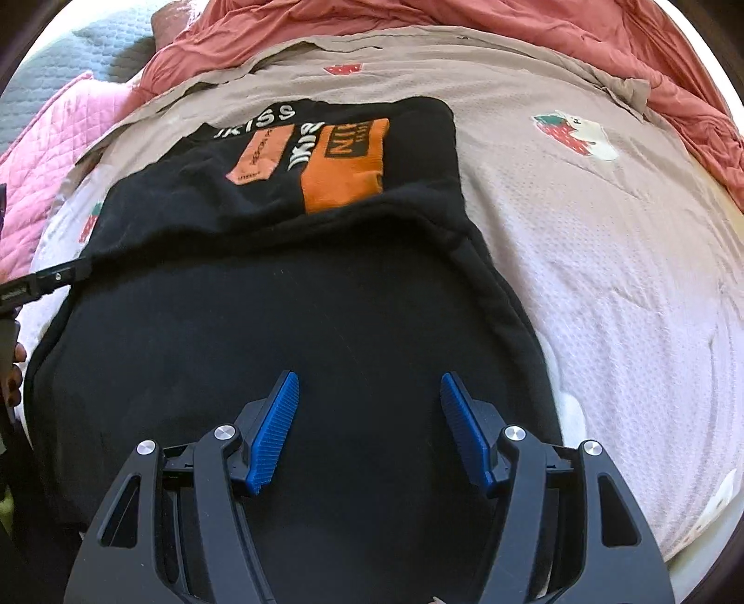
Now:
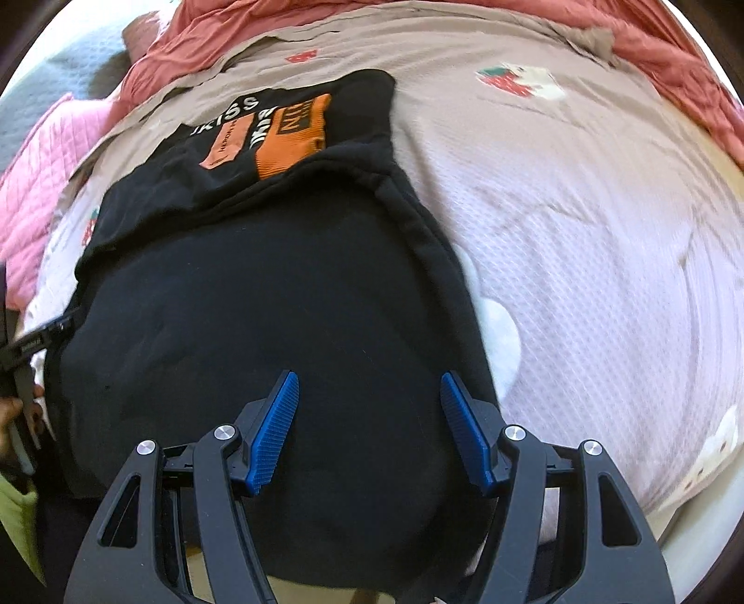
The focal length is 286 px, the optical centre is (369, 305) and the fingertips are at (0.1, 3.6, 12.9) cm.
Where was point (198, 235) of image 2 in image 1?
[222, 267]
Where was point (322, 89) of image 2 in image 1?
[377, 111]
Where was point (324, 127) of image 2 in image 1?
[383, 159]
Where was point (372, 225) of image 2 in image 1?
[443, 289]
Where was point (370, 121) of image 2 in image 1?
[436, 161]
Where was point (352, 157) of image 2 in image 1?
[425, 207]
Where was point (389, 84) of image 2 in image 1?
[450, 118]
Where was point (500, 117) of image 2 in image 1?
[563, 176]
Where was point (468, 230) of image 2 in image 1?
[549, 314]
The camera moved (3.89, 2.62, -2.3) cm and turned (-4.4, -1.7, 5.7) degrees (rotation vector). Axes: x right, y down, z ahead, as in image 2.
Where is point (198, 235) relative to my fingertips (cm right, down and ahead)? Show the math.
In image 1: (222, 267)
Lens distortion: too large to triangulate
Depth by eye ≈ 17.9 cm
Right of the camera ≈ -12.7 cm
Down from the camera ≈ -5.2 cm
Offset = (right, down, depth) - fingertips = (-12.7, -5.2, 17.9) - (0.1, 3.6, 12.9) = (-12.8, -8.8, 5.0) cm
Would the fingertips close on that exact spot? no
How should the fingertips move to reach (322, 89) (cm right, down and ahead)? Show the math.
In image 1: (377, 111)
Lens distortion: too large to triangulate
Depth by eye ≈ 20.9 cm
Right of the camera ≈ -4.4 cm
Down from the camera ≈ -20.3 cm
Offset = (right, down, depth) - fingertips = (-4.4, -20.3, 20.9) - (0.1, 3.6, 12.9) = (-4.5, -23.9, 8.0) cm
Would the fingertips close on that exact spot? no
